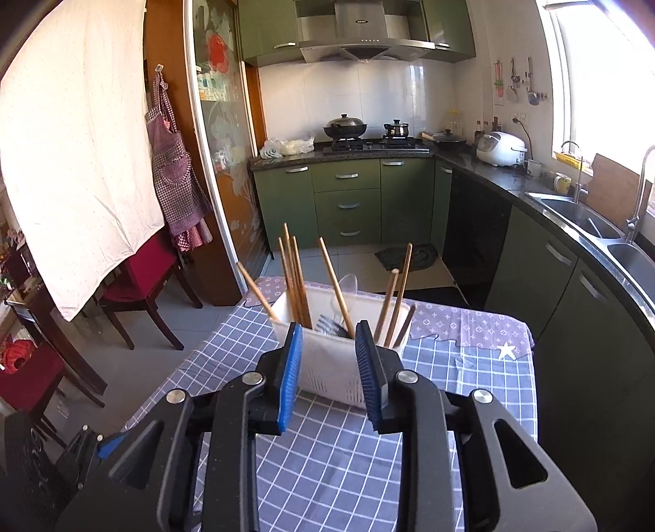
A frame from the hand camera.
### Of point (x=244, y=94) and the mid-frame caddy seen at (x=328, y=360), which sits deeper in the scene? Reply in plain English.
Checking point (x=244, y=94) against the mid-frame caddy seen at (x=328, y=360), the farther from the camera turns out to be point (x=244, y=94).

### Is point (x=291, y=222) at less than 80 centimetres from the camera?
No.

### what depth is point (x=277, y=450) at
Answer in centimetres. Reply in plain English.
Point (x=277, y=450) sits 27 centimetres from the camera.

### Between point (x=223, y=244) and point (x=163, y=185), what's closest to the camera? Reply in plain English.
In the depth comparison of point (x=223, y=244) and point (x=163, y=185), the closer one is point (x=163, y=185).

